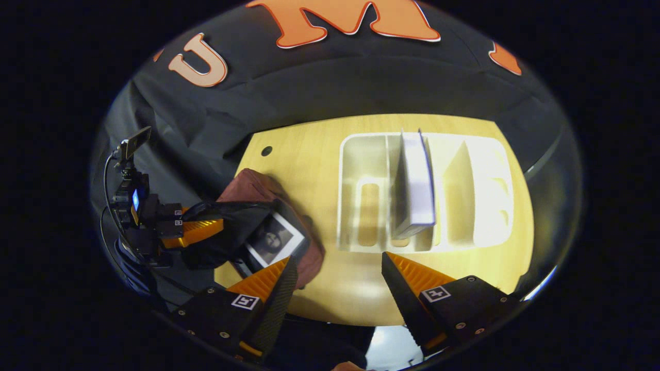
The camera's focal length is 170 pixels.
(1) Say the depth of the surface at (315,108).
Solution: 19 inches
(2) Quick one: the surface at (432,205) nearer the lens than the surface at (238,107)?
Solution: Yes
(3) How far is the surface at (468,219) from where the picture was taken?
Solution: 8 inches
(4) How far into the scene is the surface at (326,129), counting from the camera?
Solution: 23 inches
(5) Depth-wise, the surface at (253,257) or the surface at (352,139): which comes first?
Solution: The surface at (352,139)
(6) Distance of the surface at (238,107) relative to the surface at (432,205)?
Solution: 26 inches
